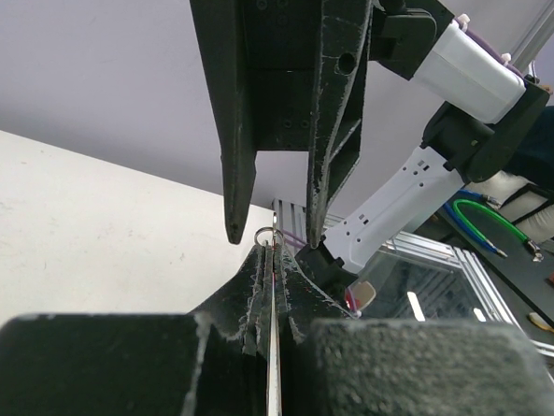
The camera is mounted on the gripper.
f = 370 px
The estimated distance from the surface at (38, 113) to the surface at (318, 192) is 77.0 centimeters.
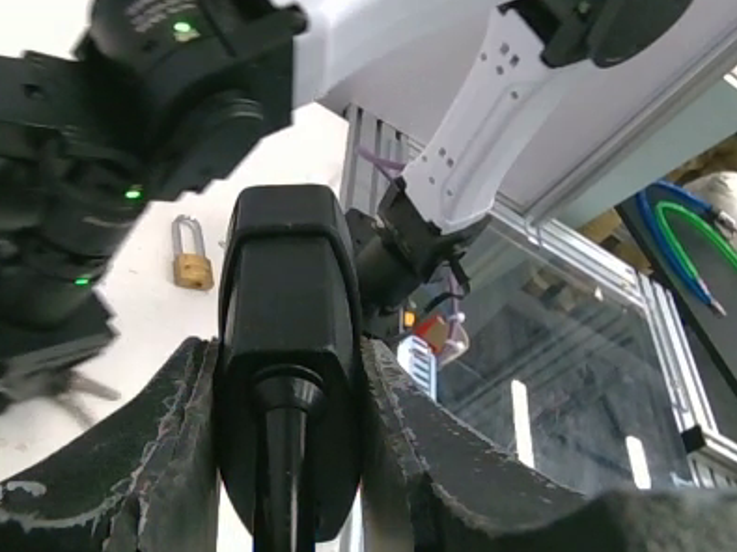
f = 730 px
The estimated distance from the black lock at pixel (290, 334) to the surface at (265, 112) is 20.1 centimeters.
